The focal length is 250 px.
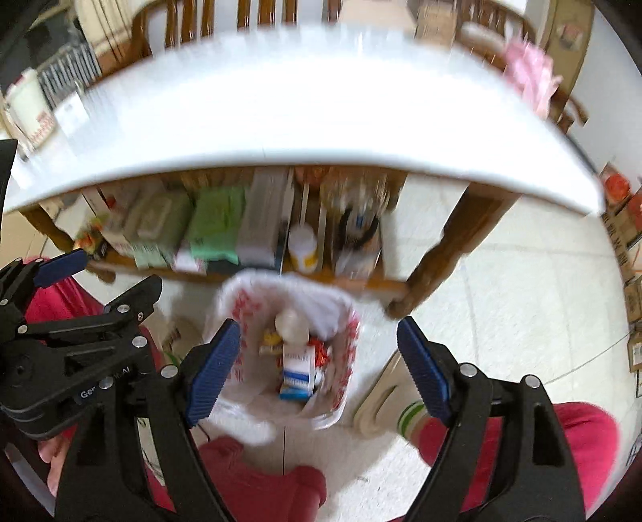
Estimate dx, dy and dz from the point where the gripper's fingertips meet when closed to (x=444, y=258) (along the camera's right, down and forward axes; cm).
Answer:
(17.3, -3.6, 18.9)

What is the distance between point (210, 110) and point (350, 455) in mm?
623

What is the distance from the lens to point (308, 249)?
1.282ft

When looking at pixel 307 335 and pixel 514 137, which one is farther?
pixel 307 335

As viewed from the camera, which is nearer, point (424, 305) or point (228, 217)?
point (228, 217)

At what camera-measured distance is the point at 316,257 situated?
0.427 m

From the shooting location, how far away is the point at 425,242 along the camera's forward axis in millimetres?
684

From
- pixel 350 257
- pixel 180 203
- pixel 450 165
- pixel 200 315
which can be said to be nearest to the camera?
pixel 450 165

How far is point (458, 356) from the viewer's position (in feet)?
1.716

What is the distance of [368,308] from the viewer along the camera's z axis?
0.589m

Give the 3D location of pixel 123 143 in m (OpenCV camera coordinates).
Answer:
(-0.150, -0.087, 0.126)

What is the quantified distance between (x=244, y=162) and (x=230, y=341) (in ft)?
0.296

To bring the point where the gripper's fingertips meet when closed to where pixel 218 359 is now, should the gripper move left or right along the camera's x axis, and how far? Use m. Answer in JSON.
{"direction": "left", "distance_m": 0.041}

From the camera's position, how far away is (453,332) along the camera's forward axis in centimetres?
55.3

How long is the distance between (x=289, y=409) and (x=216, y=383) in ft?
1.013

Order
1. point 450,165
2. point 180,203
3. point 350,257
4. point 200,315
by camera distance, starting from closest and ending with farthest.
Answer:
point 450,165 → point 350,257 → point 180,203 → point 200,315

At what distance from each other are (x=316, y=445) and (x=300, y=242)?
441mm

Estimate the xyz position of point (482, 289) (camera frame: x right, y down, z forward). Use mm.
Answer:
(469, 91, 607)

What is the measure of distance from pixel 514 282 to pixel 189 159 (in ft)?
2.844

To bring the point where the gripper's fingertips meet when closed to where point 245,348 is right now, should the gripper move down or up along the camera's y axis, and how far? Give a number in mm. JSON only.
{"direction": "down", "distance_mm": 134}

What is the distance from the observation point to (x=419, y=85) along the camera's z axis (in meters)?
0.124

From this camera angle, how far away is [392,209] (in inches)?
28.51

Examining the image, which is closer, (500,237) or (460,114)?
(460,114)

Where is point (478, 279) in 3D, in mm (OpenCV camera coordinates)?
(466, 62, 622)

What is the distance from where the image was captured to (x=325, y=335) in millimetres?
464

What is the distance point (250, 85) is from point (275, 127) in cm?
4.4

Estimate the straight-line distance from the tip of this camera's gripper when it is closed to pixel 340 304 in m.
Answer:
0.264
